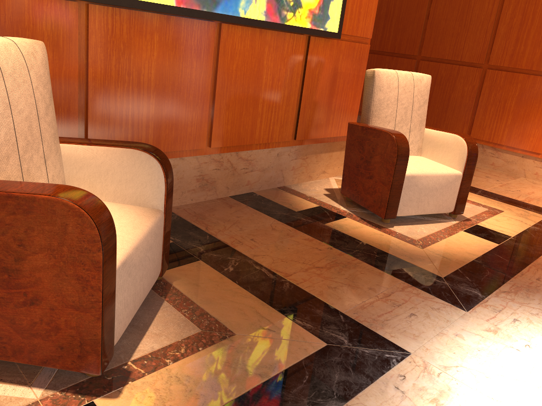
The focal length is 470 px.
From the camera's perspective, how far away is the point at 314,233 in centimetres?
279

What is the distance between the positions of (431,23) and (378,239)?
142 inches

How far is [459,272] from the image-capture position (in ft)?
8.28

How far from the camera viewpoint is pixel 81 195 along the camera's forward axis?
1.30 m

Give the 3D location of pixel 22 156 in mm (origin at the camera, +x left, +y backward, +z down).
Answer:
(828, -1564, -94)

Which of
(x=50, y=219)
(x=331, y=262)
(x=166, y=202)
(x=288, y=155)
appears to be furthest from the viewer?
(x=288, y=155)

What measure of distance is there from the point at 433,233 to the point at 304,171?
1142 mm

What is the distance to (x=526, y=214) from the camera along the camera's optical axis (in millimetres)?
3705

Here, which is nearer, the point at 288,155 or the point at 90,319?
the point at 90,319

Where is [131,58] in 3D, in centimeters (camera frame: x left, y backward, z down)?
(72, -241, -65)

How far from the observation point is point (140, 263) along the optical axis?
1639 millimetres

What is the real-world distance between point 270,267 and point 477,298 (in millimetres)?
1010

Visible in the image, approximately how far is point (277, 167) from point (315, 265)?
125 centimetres

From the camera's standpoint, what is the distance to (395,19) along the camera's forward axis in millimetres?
5733

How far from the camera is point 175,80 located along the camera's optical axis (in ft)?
8.63

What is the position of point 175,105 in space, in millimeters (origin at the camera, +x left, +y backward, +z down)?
(543, -2680, -451)

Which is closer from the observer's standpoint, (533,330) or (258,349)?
(258,349)

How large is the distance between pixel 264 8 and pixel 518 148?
3.44 metres

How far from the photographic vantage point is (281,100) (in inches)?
129

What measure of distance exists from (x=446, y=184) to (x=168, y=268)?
200 centimetres

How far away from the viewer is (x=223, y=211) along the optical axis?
9.71 ft

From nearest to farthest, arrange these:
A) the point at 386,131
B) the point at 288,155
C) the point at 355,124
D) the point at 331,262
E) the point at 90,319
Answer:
the point at 90,319 < the point at 331,262 < the point at 386,131 < the point at 355,124 < the point at 288,155
